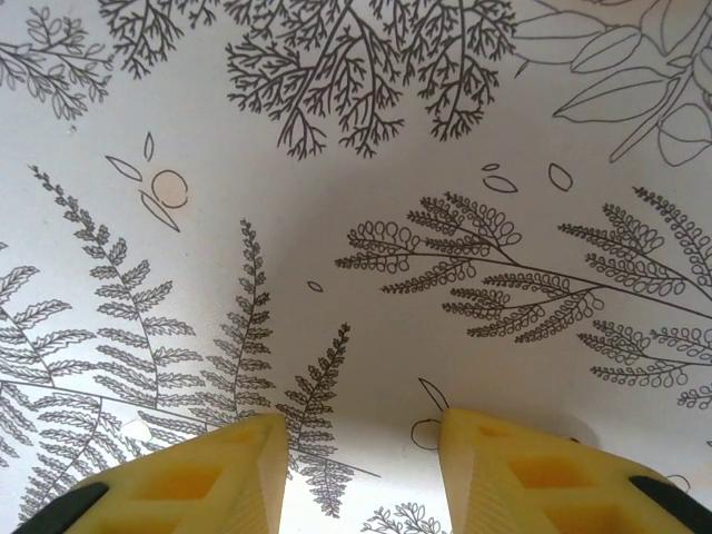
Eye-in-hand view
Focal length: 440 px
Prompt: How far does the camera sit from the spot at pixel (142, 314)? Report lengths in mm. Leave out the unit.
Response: 92

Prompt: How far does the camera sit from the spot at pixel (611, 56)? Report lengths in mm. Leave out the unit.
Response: 70

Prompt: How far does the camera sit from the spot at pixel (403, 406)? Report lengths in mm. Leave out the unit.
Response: 92

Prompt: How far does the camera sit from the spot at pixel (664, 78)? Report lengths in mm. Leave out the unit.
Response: 70

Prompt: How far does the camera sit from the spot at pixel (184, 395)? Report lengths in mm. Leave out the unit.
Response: 97

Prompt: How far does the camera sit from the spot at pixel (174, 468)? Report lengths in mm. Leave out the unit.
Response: 70

